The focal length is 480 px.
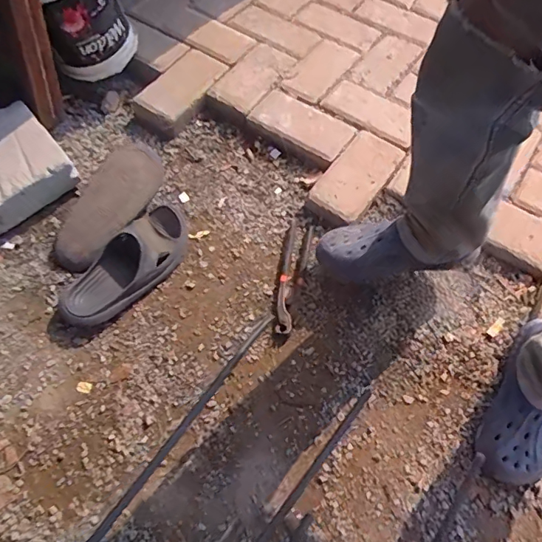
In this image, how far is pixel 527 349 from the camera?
72.2cm

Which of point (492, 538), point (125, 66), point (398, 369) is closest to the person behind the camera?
point (492, 538)

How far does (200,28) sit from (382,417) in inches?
37.18

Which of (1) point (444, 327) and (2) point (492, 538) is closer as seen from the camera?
(2) point (492, 538)

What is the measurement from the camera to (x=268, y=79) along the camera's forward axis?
106.5 centimetres

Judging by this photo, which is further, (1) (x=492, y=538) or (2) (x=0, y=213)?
(2) (x=0, y=213)

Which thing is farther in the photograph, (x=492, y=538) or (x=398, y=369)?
(x=398, y=369)

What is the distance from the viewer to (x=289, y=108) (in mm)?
1026

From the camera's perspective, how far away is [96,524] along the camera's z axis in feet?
2.241

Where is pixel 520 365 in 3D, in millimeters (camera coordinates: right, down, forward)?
(377, 143, 727)

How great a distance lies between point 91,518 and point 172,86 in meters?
0.841

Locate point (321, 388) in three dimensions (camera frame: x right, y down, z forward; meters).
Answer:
(0.083, 0.192, 0.788)

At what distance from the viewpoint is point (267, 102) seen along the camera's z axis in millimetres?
1036

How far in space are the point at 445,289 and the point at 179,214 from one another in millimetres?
522

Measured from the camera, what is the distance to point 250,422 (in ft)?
2.500

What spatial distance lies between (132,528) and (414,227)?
0.603 m

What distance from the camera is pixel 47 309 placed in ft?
2.720

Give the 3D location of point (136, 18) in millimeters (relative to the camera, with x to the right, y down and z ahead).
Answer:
(-315, -591, 1124)

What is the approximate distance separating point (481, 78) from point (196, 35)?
0.847 m

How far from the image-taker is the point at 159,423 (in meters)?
0.756

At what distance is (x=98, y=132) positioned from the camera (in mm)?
1021

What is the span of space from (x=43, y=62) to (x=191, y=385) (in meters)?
0.676

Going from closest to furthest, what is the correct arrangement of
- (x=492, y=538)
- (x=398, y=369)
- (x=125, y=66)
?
(x=492, y=538)
(x=398, y=369)
(x=125, y=66)
